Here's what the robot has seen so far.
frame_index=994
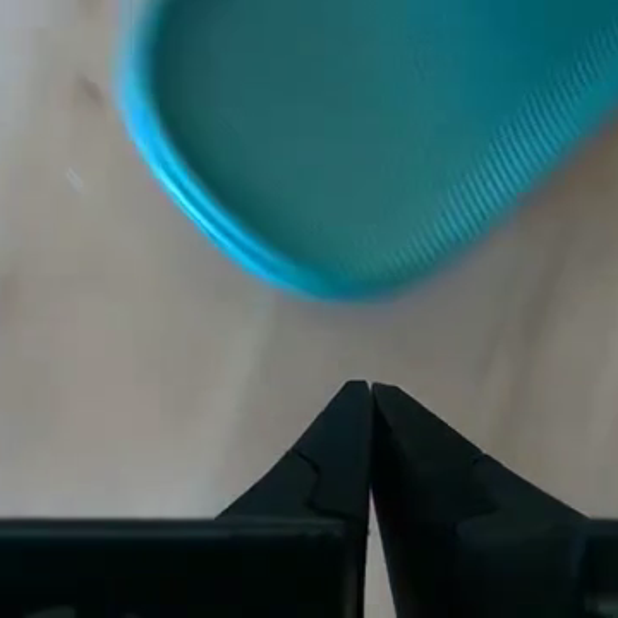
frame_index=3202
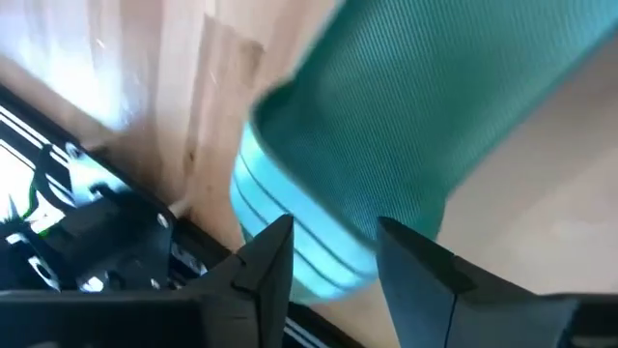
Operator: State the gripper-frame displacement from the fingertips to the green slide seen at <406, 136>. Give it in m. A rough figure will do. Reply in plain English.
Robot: In gripper coordinates, the offset from the fingertips to the green slide seen at <406, 136> is 0.03 m to the right, 0.02 m up and 0.04 m forward.
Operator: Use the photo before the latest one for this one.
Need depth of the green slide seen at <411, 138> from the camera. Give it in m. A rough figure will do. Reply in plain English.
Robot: Measured from the camera, the green slide seen at <411, 138> is 0.12 m away.
